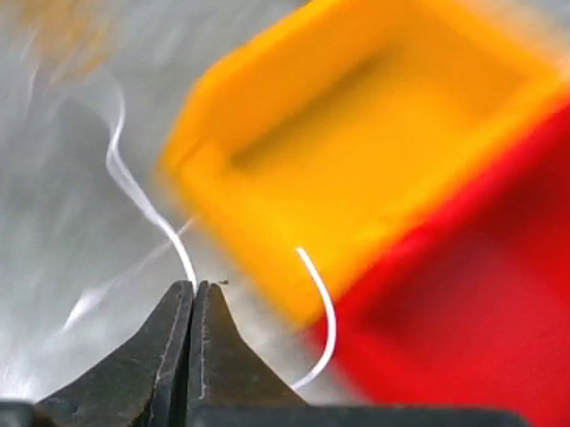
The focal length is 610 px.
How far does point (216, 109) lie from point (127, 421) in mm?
266

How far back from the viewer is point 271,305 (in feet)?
1.11

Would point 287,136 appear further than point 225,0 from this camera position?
No

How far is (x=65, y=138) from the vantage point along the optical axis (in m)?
0.38

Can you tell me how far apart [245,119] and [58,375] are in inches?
6.90

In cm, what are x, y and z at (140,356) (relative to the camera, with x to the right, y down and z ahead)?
(-2.3, 2.3, 9.4)

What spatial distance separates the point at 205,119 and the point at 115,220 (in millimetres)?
90

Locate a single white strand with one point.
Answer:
(126,186)

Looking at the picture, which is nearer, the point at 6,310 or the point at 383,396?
the point at 383,396

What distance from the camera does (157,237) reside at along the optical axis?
13.95 inches

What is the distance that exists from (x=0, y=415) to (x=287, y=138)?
357mm

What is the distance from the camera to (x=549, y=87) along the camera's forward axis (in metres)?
0.31

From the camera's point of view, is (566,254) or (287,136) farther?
(287,136)

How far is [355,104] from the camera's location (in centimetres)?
39.7

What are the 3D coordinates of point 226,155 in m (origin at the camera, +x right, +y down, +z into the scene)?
(-0.035, -0.035, 0.362)

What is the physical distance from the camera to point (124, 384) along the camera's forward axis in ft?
0.27

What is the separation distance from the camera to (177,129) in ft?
1.05

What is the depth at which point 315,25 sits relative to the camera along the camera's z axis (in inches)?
13.05
